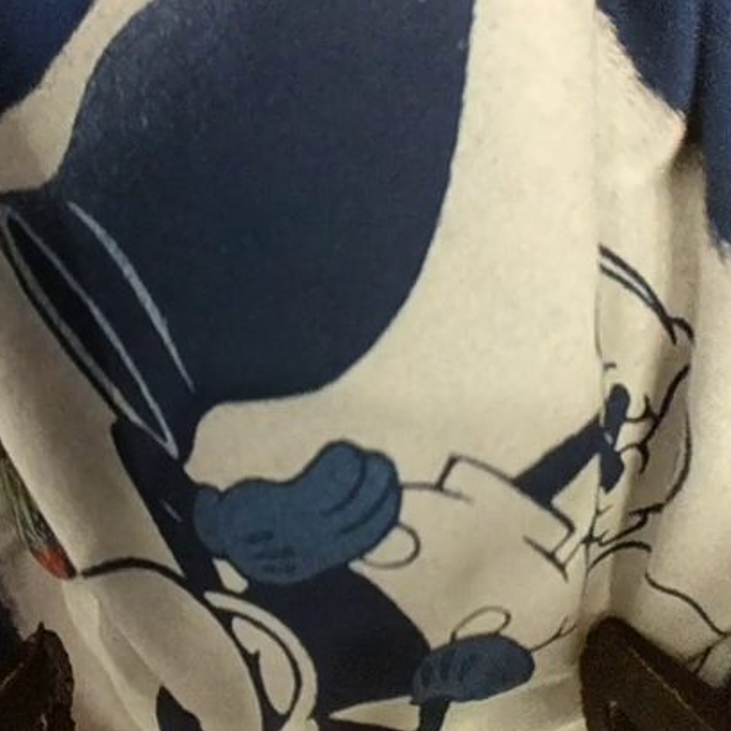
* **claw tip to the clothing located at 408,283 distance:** 6.6cm.
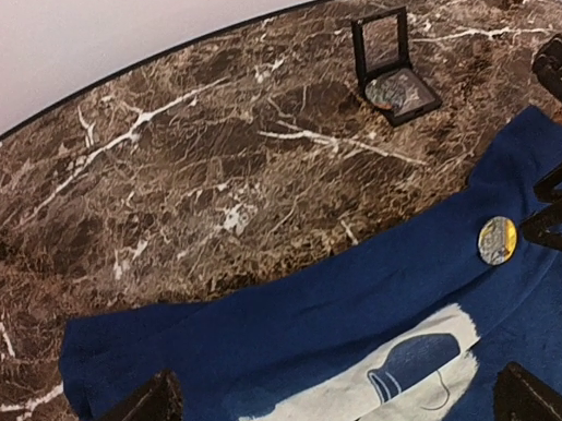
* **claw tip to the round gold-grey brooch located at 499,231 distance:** 26.2cm.
